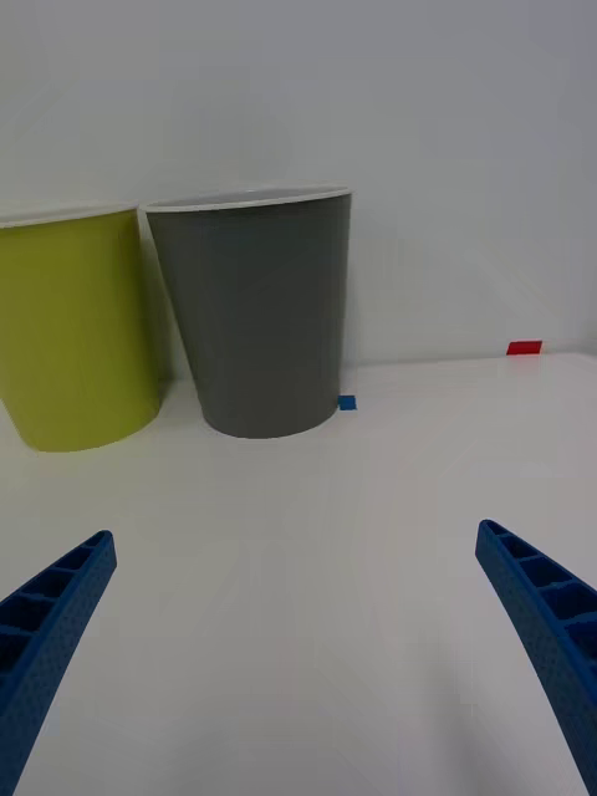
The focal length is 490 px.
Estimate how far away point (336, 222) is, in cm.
43.2
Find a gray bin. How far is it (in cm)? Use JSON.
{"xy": [258, 305], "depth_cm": 43.1}
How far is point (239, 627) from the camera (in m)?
0.296
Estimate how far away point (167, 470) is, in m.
0.463
